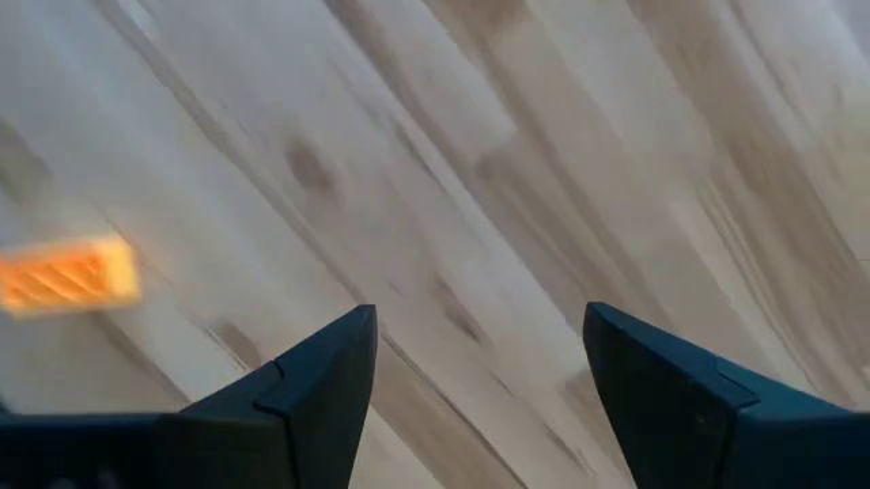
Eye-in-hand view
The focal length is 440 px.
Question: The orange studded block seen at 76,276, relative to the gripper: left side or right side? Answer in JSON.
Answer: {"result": "left"}

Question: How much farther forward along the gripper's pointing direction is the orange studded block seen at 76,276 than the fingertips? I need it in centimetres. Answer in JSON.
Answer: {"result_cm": 12.6}

